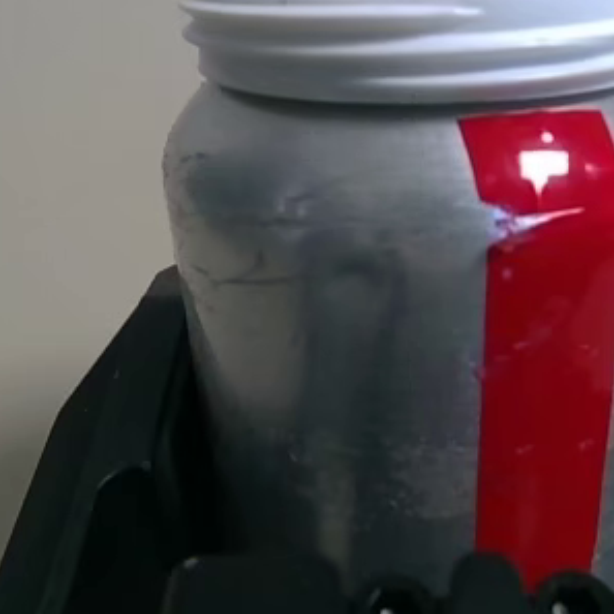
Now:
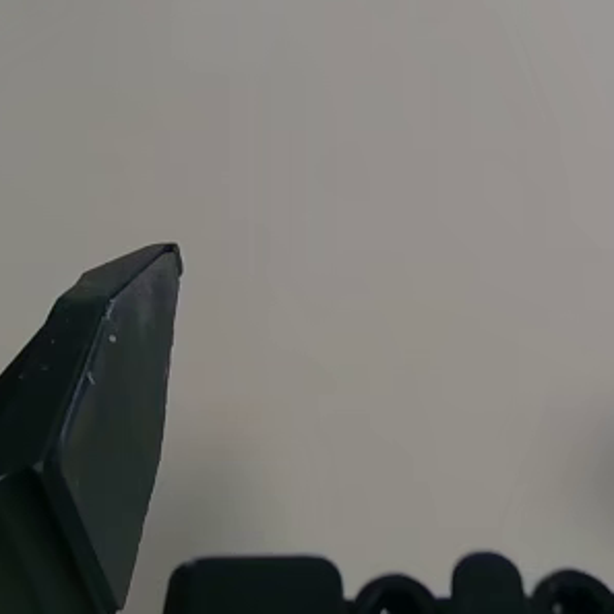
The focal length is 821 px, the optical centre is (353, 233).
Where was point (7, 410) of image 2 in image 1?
on the gripper
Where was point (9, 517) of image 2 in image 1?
on the gripper
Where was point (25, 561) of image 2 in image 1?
on the gripper
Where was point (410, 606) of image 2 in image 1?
on the gripper
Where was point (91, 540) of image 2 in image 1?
on the gripper
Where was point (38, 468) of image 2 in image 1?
on the gripper
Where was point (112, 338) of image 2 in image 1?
on the gripper
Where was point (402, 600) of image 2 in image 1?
on the gripper
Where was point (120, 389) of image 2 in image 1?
on the gripper
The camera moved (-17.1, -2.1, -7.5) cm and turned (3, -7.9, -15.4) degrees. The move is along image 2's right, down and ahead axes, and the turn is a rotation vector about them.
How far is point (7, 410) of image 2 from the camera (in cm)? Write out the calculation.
Same point in image 1: it moves with the camera, so can't triangulate
Depth: about 8.2 cm
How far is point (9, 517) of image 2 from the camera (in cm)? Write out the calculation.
Same point in image 1: it moves with the camera, so can't triangulate
Depth: about 7.6 cm
